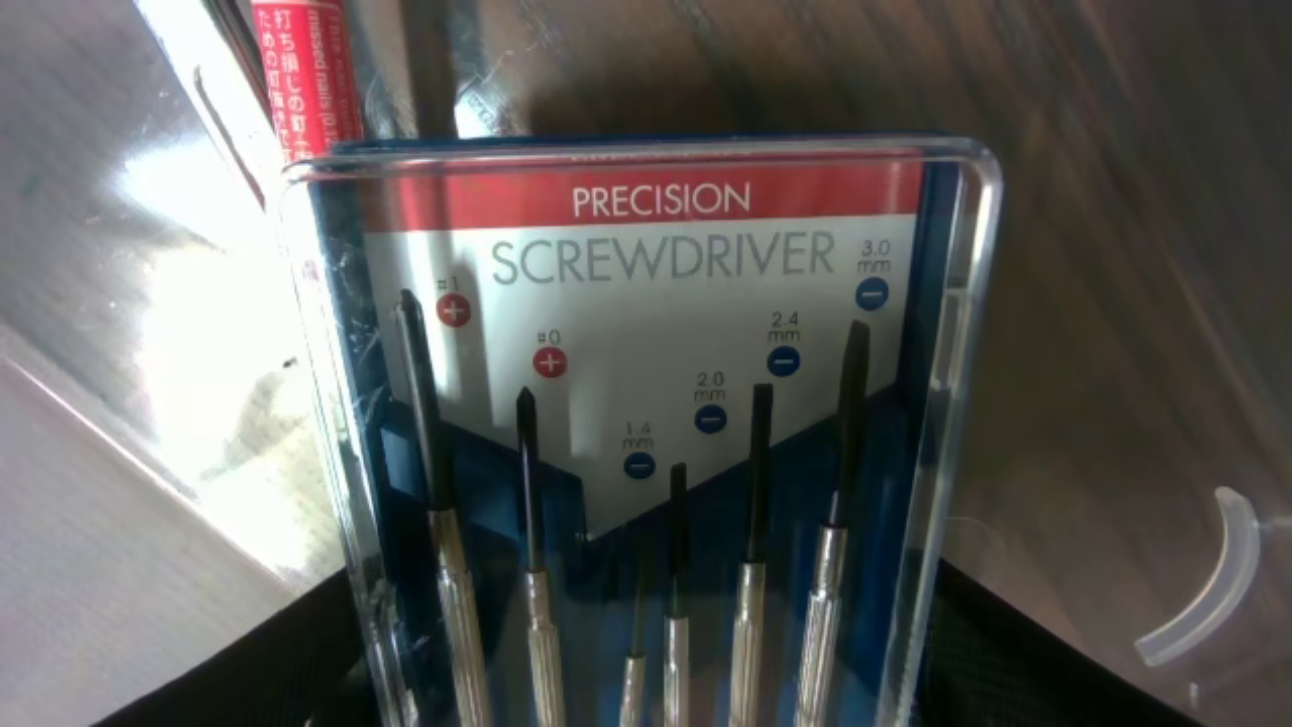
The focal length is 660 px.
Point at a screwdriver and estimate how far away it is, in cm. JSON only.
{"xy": [433, 443], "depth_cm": 7.2}
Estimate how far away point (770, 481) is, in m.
0.073
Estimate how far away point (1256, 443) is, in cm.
10.6
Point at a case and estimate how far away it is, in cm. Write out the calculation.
Location: (568, 295)
Endpoints: (321, 430), (959, 430)
Apparent size = 959 - 321 = 638 px
Actual size ≈ 6.9 cm
Depth = focal length * actual size / apparent size = 660 * 6.9 / 638 = 7.1 cm
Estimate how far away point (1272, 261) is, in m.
0.095
